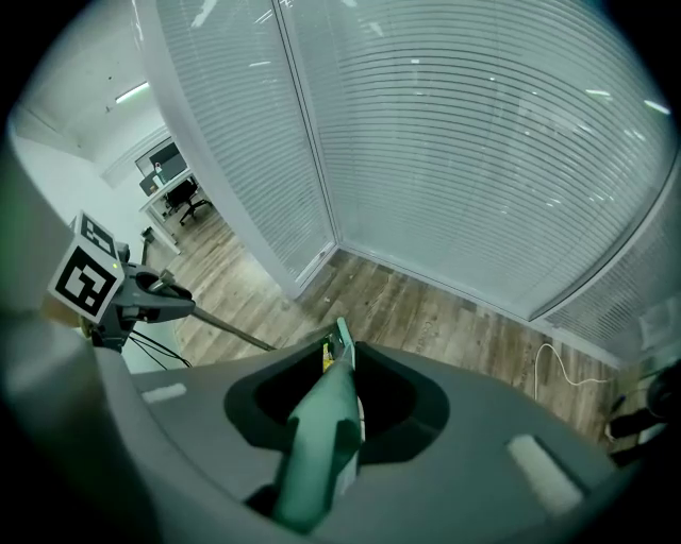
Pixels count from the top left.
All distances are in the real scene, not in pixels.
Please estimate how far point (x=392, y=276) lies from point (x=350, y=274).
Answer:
239 mm
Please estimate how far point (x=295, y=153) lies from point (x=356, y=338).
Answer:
853 mm
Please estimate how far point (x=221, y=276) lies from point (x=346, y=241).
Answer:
1020 mm
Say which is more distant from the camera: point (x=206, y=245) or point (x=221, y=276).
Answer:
point (x=206, y=245)
